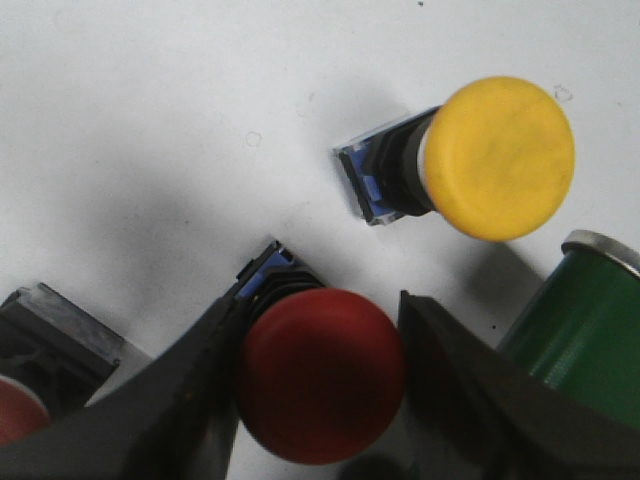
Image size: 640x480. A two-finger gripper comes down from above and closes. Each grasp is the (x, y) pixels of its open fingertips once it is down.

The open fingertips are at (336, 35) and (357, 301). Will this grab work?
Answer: No

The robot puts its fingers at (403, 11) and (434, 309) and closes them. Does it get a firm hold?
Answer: Yes

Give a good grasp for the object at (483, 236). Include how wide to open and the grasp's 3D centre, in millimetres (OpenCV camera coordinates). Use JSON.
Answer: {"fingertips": [[440, 55], [448, 264]], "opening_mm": 60, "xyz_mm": [36, -16, 142]}

